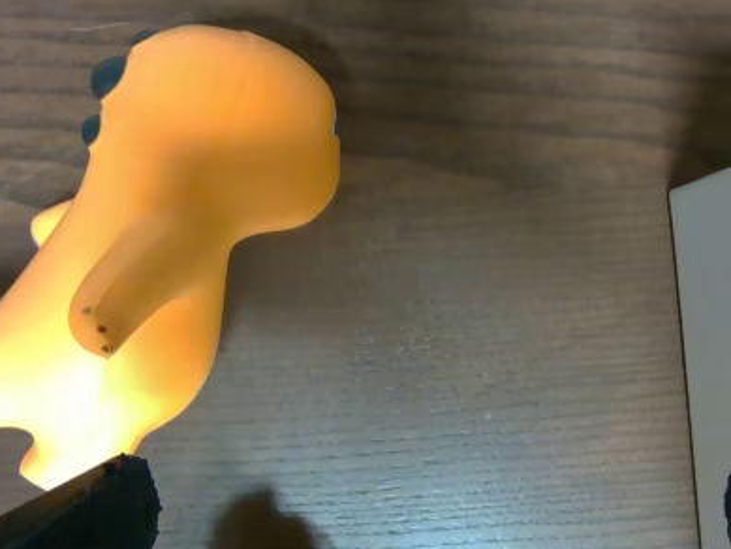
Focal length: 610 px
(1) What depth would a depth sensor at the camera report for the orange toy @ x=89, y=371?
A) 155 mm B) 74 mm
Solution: A
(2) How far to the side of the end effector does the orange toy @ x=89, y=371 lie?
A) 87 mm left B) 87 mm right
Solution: A
